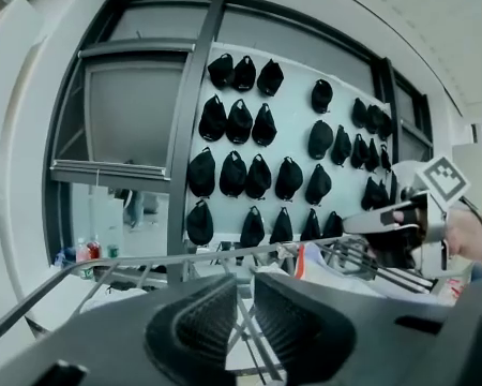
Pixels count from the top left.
Input: In this picture, how far from the camera is the spot at pixel (203, 141)?
Output: 890 millimetres
Input: Assess if the spot at pixel (121, 242) is at a larger distance from the camera than the drying rack at pixel (120, 262). Return a boolean.
Output: True
Input: Using depth, how far is the drying rack at pixel (120, 262) from the spot at pixel (237, 76)?
Output: 1065 millimetres
